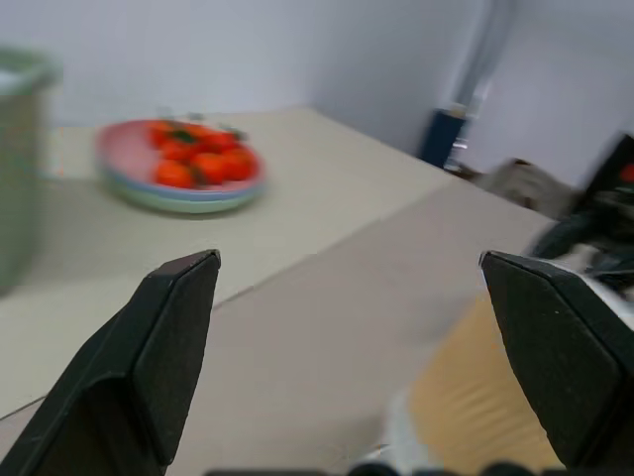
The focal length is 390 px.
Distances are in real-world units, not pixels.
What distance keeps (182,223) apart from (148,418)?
14.04 inches

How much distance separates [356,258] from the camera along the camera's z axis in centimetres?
42.0

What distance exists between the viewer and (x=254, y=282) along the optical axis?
1.148ft

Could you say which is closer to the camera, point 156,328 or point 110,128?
point 156,328

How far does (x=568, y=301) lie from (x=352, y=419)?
21.0cm

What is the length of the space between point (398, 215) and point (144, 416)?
495mm

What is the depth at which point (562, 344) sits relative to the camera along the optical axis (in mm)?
71

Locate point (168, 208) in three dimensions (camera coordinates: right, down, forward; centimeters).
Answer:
(-15.6, -3.3, 40.7)

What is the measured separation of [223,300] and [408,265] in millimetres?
209

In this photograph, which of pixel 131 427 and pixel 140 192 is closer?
pixel 131 427

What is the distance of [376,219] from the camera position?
1.668ft

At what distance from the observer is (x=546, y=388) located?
2.96 inches

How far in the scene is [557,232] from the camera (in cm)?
23.3

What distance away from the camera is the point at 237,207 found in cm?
45.1

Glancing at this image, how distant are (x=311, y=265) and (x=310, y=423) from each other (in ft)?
0.567

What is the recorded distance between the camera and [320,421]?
24.6cm

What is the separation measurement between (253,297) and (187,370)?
259 mm

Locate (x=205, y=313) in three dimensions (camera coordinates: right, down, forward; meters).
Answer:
(-0.026, 0.017, 0.090)

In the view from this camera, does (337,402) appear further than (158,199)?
No

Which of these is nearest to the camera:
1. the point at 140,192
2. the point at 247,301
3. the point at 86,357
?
the point at 86,357

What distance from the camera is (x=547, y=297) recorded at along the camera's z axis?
75 mm

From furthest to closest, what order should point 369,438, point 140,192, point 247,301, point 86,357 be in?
point 140,192, point 247,301, point 369,438, point 86,357

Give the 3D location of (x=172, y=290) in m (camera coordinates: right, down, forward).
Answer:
(-0.027, 0.009, 0.073)
